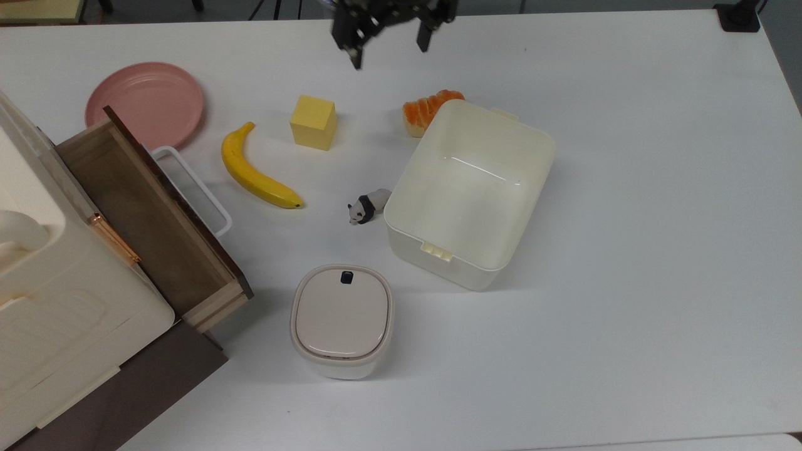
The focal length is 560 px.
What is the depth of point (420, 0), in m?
0.59
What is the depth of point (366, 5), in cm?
60.6
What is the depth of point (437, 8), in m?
0.68
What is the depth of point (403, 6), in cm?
62.3
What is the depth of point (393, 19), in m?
0.62
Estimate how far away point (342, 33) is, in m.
0.62
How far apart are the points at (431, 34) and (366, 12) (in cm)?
9.1
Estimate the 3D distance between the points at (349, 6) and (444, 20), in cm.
13.6
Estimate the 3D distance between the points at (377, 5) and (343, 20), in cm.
4.1
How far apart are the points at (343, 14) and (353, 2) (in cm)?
1.7
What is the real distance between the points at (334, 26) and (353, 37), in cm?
2.4
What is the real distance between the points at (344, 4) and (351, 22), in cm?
2.1
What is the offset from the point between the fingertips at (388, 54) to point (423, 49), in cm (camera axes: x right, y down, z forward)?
4.4, -0.8, 0.5
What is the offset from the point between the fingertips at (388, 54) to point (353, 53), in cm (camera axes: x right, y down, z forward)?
-4.1, 1.2, -4.0
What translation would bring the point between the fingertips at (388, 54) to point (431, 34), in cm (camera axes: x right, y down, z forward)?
5.3, -1.9, -1.7
